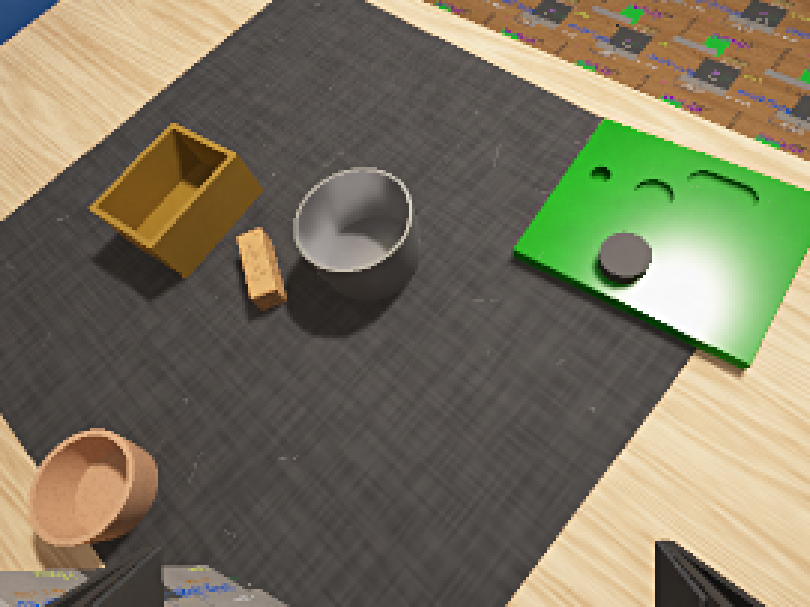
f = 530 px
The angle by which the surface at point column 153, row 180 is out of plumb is 1°.
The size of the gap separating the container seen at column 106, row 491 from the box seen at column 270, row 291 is 10.7 cm.
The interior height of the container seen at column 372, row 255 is 4.4 cm.
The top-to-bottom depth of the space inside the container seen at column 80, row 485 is 2.6 cm.
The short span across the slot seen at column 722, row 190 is 2.1 cm.
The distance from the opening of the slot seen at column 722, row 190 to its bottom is 0.4 cm.
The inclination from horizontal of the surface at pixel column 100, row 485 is 1°.
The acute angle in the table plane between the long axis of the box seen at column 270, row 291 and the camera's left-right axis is 72°.
